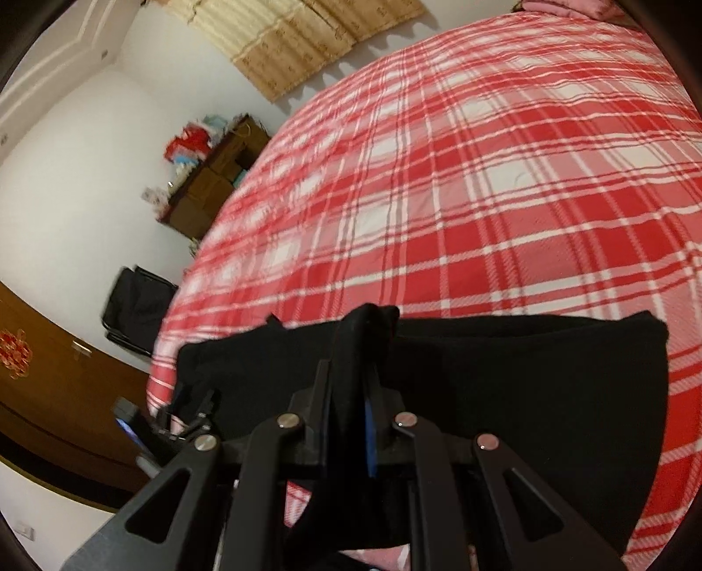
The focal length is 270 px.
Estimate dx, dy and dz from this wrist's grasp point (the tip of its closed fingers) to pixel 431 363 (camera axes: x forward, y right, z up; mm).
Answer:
(35, 57, -5)

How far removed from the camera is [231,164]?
1.955 meters

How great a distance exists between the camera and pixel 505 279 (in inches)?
6.44

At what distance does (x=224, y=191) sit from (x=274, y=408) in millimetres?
2055

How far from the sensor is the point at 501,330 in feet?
0.486

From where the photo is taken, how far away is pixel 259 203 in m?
0.590

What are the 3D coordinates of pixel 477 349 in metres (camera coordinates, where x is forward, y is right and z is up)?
(0.151, 0.084, -0.031)

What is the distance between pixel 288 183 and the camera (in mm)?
538

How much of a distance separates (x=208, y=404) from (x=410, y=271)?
30.4cm

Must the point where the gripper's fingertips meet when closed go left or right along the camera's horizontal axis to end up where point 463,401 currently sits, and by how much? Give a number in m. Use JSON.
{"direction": "right", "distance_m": 0.073}

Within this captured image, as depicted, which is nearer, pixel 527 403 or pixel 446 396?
pixel 527 403

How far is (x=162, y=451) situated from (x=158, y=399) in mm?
285

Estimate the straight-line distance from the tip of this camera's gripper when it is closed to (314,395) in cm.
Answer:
3.8

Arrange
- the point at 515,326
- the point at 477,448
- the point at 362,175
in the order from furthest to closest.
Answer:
the point at 362,175
the point at 515,326
the point at 477,448

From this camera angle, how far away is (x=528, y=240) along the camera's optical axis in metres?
0.162

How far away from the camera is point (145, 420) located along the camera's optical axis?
22.7 cm

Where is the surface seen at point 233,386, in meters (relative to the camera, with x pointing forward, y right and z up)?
(0.305, -0.136, -0.109)

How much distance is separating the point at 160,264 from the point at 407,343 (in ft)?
7.686

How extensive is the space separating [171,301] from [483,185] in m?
2.001

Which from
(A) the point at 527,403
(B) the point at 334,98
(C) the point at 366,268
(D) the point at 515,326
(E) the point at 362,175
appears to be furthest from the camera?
(B) the point at 334,98

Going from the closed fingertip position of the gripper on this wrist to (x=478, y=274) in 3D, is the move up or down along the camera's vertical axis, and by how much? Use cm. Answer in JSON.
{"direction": "up", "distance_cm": 5.5}

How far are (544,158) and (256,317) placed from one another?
0.392 metres

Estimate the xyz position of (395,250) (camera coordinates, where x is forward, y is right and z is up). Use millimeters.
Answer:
(250, 51, 47)

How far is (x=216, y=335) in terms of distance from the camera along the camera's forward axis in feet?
1.315

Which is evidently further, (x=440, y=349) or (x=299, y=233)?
(x=299, y=233)

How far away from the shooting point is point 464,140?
25.7 cm

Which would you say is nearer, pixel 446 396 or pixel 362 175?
pixel 446 396
